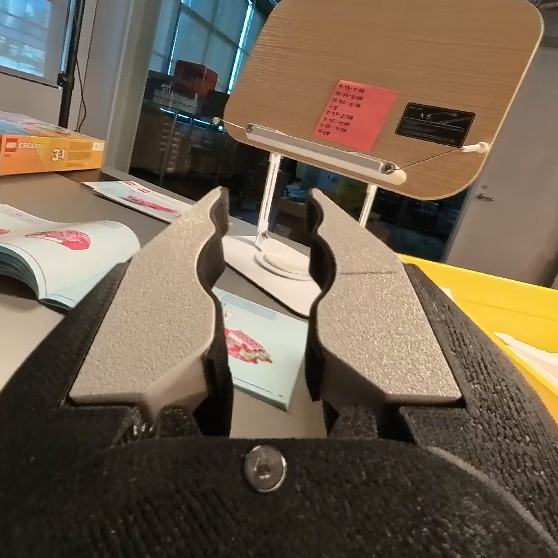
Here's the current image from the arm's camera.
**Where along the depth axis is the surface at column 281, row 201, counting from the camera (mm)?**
3154 millimetres

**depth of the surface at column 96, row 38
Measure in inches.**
117.0 inches

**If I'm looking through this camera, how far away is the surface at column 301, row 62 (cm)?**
43.1 centimetres

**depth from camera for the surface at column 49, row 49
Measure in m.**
2.797 metres

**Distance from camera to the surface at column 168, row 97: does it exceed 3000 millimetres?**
Yes

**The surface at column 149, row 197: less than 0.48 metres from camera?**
No

